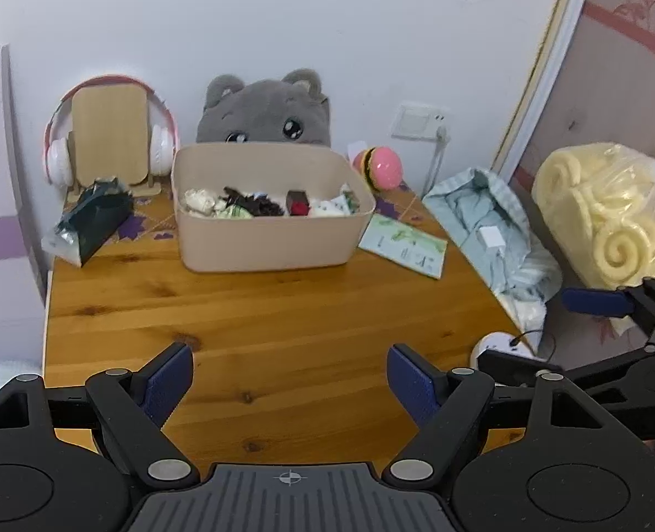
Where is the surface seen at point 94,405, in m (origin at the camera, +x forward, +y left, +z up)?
(0.079, 0.052, -0.032)

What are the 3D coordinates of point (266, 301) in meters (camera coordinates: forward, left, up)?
(0.607, 0.090, -0.053)

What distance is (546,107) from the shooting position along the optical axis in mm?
1064

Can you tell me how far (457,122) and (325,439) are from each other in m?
0.868

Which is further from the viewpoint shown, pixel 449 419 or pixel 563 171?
pixel 563 171

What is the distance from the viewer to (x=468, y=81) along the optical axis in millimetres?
930

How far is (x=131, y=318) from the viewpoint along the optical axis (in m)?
0.518

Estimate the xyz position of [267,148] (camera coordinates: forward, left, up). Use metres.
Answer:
(0.709, 0.105, 0.209)

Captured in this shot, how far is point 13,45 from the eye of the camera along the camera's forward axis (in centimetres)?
45.5

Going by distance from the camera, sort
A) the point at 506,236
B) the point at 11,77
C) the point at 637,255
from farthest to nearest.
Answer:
1. the point at 506,236
2. the point at 637,255
3. the point at 11,77

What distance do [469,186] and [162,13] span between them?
868 mm

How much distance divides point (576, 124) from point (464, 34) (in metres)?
0.426

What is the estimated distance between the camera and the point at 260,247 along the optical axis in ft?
1.956

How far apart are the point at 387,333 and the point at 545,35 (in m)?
0.981

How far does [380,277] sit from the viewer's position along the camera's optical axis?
71.4cm

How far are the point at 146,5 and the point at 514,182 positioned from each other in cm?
116.1

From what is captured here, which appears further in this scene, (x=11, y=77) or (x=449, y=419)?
(x=11, y=77)

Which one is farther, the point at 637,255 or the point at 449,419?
the point at 637,255

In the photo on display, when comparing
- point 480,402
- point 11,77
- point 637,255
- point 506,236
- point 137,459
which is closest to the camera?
point 137,459

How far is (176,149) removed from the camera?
66.5 cm

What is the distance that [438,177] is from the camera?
1.108 meters

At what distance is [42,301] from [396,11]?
36.80 inches

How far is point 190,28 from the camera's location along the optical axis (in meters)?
0.592
